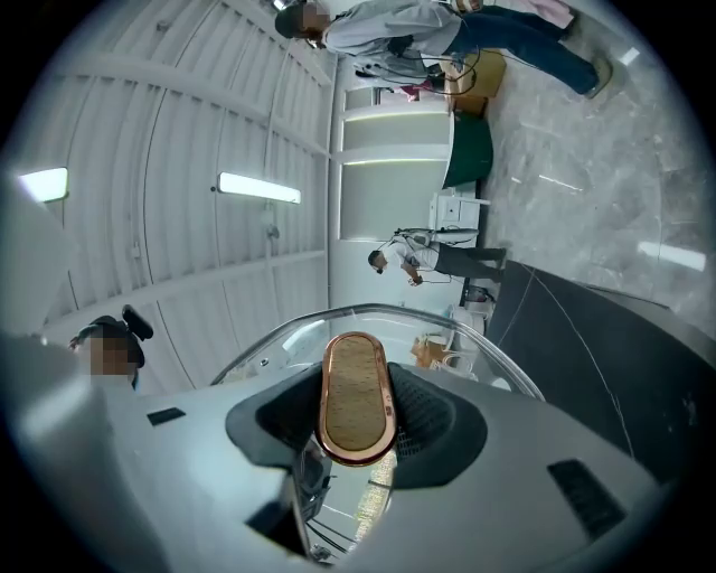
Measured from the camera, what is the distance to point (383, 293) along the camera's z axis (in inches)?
126.31

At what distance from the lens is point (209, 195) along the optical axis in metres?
1.29

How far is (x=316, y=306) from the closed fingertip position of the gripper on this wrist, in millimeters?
3563

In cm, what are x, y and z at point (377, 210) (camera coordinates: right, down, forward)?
(36.8, -133.2, 300.3)

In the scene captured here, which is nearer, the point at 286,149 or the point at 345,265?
the point at 286,149

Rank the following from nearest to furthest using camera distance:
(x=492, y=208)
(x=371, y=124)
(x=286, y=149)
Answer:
(x=492, y=208) < (x=286, y=149) < (x=371, y=124)

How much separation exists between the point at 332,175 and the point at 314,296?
2500 mm

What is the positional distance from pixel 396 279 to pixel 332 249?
4.647ft

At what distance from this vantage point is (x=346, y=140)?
9.216ft

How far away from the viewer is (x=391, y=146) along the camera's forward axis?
2.45 meters

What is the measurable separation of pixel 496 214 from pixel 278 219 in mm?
2906

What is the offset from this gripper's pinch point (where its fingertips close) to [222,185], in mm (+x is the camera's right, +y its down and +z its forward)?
(-1194, -915, 1031)

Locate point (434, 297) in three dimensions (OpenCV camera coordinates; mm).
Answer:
(1344, 256, 2809)

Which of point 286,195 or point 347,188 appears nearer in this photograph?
point 286,195

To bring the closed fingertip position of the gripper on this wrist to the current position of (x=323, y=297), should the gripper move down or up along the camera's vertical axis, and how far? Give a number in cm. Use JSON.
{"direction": "down", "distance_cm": 25.6}

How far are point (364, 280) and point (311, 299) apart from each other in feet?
3.70

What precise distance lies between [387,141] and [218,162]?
2735 mm

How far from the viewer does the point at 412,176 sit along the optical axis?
8.650 feet

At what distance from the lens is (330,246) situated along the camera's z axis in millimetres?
3413

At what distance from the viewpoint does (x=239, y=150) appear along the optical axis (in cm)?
144.5

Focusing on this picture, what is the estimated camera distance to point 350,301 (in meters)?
3.51

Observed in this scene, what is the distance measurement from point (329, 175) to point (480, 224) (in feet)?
9.48

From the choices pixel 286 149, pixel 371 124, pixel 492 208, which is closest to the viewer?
pixel 492 208

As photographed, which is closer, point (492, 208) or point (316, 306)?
point (492, 208)

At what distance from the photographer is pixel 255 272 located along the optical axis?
6.629ft

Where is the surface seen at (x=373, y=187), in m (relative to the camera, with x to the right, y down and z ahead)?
(0.287, -1.780, 2.924)

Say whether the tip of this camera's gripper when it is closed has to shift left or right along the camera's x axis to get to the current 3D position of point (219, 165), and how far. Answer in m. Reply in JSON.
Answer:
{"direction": "left", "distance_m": 1.466}
